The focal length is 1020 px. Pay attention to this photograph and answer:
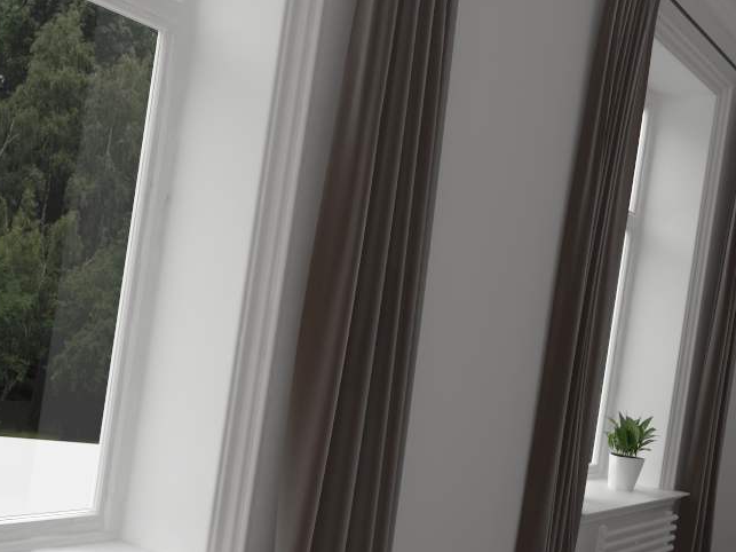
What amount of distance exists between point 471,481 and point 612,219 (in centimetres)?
117

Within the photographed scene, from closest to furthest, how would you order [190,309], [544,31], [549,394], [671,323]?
[190,309] < [544,31] < [549,394] < [671,323]

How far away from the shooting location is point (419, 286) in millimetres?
2619

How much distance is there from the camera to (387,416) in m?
2.47

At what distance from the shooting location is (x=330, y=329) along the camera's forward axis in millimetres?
2335

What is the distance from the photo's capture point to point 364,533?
2.44 metres

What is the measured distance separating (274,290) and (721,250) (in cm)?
347

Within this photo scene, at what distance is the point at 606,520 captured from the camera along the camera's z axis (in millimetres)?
4193

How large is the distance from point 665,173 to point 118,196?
3.36 m

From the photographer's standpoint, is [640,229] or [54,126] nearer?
[54,126]

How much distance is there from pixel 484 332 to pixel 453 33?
0.98 m

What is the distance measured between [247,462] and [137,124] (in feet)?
2.76

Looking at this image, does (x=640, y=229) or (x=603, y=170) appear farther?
(x=640, y=229)

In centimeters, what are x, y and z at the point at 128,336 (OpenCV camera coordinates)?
(-58, 15, 245)

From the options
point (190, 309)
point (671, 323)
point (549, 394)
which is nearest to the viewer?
point (190, 309)

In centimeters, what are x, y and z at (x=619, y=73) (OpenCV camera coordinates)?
(90, -72, 364)

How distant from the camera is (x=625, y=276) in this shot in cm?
504

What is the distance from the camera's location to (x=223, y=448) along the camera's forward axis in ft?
7.58

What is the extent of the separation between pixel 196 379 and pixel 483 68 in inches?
51.7

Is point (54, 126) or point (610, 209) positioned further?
point (610, 209)

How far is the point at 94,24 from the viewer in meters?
2.32

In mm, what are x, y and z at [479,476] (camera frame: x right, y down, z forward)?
(361, 654, 3268)

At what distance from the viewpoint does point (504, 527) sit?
3454mm
